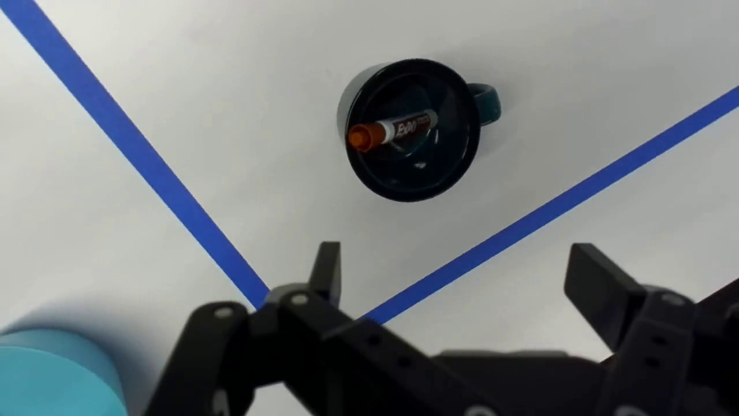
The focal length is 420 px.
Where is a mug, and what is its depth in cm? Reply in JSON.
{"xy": [409, 169], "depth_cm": 36.7}
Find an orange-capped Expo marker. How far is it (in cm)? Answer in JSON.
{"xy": [370, 134], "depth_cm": 28.3}
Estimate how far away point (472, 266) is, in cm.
46.3
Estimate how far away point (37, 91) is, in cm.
32.8
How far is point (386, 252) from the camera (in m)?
0.44
